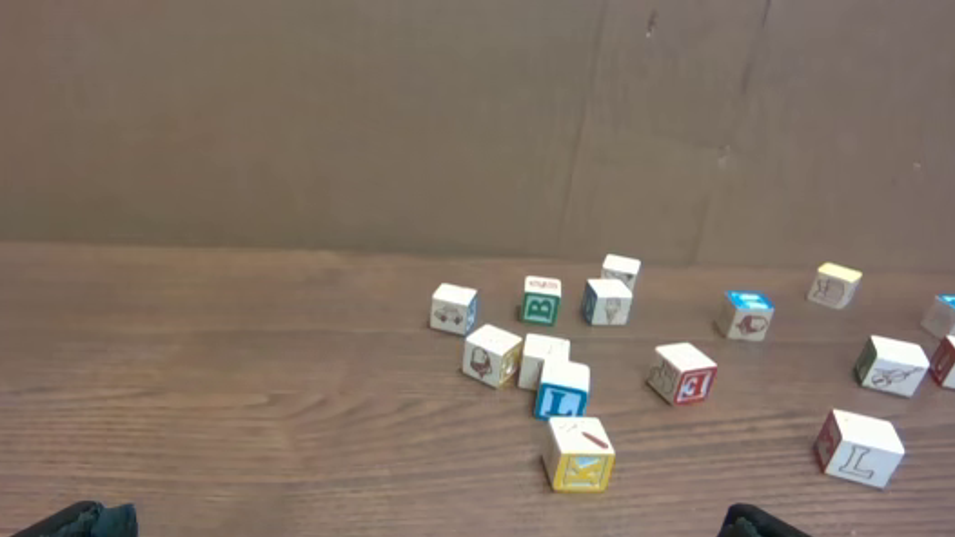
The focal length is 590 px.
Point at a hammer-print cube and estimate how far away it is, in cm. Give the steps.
Pixel: (492, 351)
Opposite edges: (465, 345), (515, 366)
Size in the image = √((515 − 465)² + (366 − 345)²) = 54 px
True size ≈ 3.8 cm
Depth = focal length × true size ÷ size in the image = 590 × 3.8 ÷ 54 = 41.5 cm
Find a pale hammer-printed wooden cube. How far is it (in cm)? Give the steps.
Pixel: (859, 450)
Opposite edges: (851, 479), (867, 417)
Size in the image = √((867 − 851)² + (479 − 417)²) = 64 px
True size ≈ 3.8 cm
Depth = focal length × true size ÷ size in the image = 590 × 3.8 ÷ 64 = 35.0 cm
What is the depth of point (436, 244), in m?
0.63
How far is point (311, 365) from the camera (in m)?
0.44
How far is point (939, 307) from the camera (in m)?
0.50
